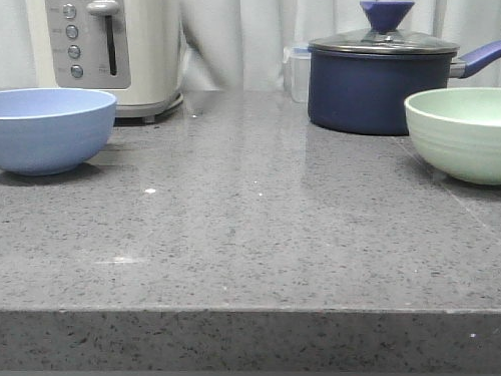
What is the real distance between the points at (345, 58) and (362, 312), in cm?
36.1
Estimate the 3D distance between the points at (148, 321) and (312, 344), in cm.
8.3
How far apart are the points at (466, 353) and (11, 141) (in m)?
0.341
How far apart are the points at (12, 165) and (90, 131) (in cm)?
6.6
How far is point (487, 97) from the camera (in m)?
0.450
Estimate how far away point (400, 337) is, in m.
0.249
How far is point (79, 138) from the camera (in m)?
0.394
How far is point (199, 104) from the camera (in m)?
0.912
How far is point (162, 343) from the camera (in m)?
0.250
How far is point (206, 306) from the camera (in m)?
0.245
